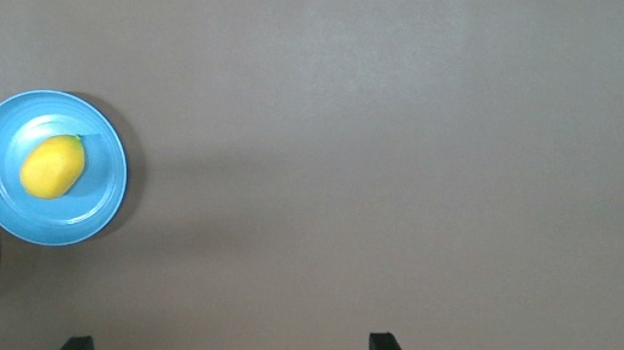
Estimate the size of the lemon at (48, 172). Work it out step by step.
Actual span ≈ 8.4 cm
Edge pixels: (28, 193), (80, 141)
Span in the image = √((80 − 28)² + (193 − 141)²) = 74 px
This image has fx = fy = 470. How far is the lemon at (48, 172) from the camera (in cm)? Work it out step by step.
Depth = focal length × actual span ÷ span in the image = 470 × 8.4 ÷ 74 = 53.4 cm
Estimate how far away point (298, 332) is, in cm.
61.0
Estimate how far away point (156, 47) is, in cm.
57.1
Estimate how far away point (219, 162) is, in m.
0.587
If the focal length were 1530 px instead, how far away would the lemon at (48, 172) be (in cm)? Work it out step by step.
Depth = focal length × actual span ÷ span in the image = 1530 × 8.4 ÷ 74 = 173.7 cm
